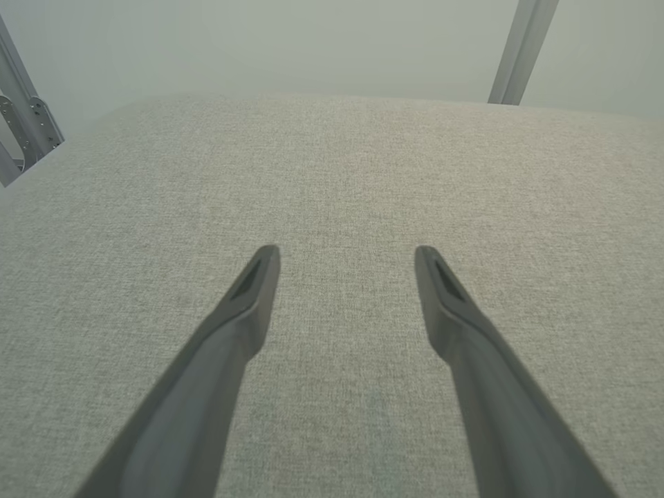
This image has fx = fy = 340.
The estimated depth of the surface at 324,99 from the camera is 388 mm.
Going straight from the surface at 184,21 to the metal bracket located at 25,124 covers 439 mm.
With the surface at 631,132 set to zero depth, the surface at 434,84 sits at 324 mm.
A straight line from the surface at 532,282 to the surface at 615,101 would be 774 mm long.
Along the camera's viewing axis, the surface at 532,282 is 192 mm out.
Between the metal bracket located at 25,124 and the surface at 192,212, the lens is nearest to the surface at 192,212.
